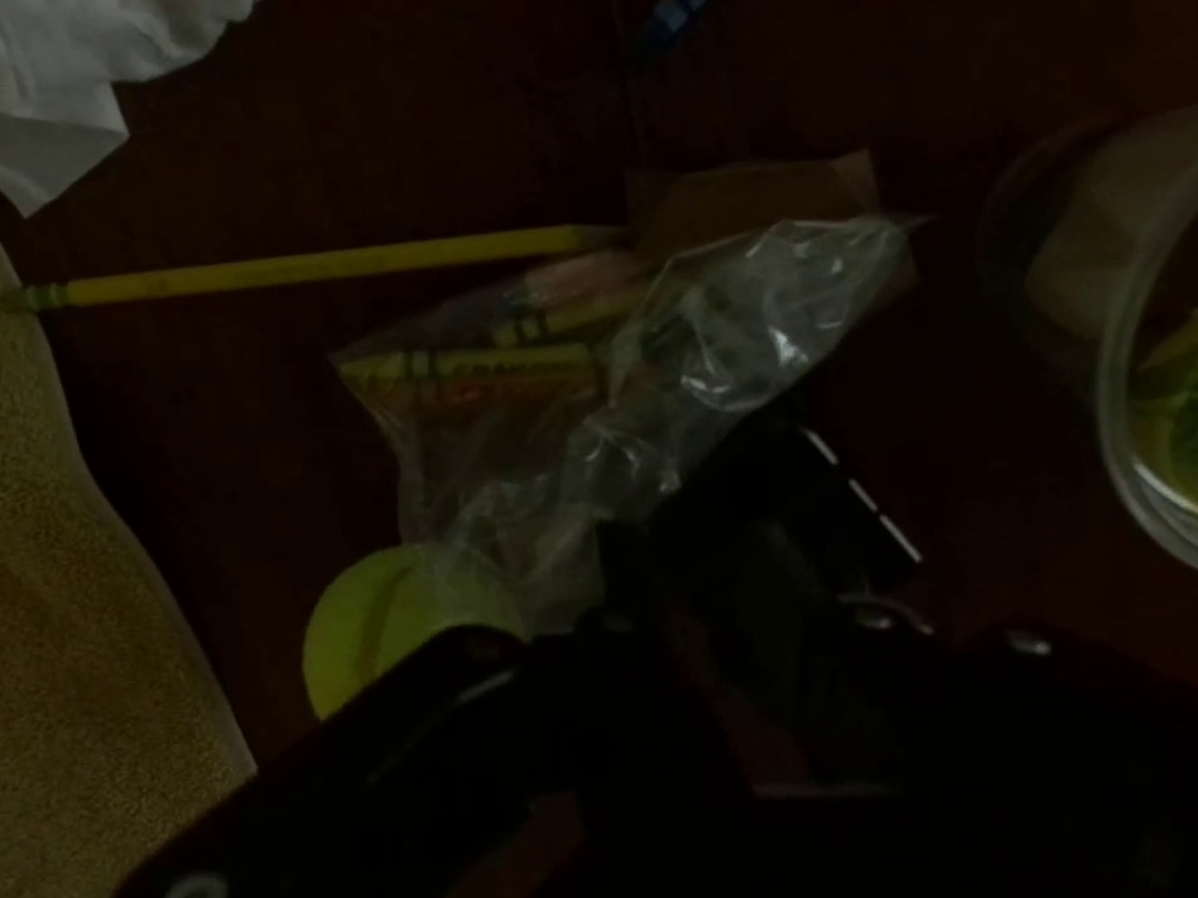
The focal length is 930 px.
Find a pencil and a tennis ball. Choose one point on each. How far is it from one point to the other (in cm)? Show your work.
Pencil: pixel (309, 269), depth ~ 26.0 cm
Tennis ball: pixel (371, 619), depth ~ 25.1 cm
Difference across the image ~ 9.9 cm
Depth difference = 26.0 - 25.1 = 0.9 cm
Straight-line distance = sqrt(difference across the image**2 + depth difference**2) = sqrt(9.9**2 + 0.9**2) = 9.9 cm
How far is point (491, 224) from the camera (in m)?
0.254
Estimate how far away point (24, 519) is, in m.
0.274
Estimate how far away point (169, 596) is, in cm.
29.8
